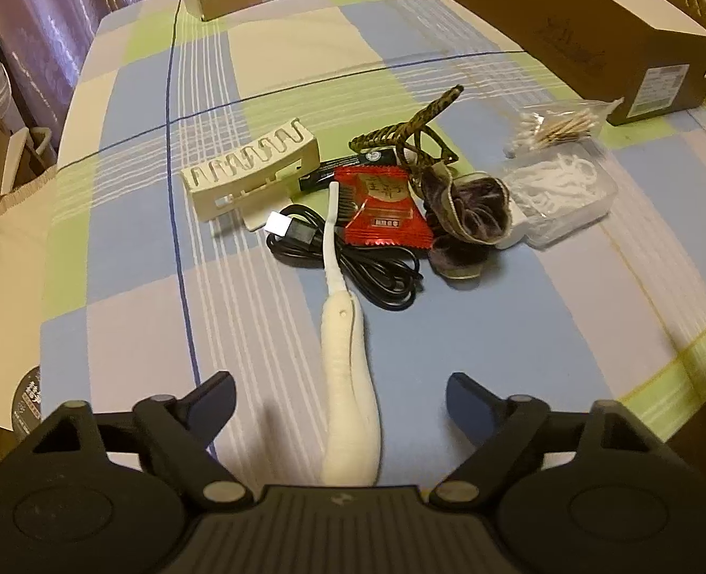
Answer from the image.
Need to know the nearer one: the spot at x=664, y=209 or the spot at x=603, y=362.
the spot at x=603, y=362
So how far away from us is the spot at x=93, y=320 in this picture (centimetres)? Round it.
23cm
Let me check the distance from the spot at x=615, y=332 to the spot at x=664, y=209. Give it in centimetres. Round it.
15cm
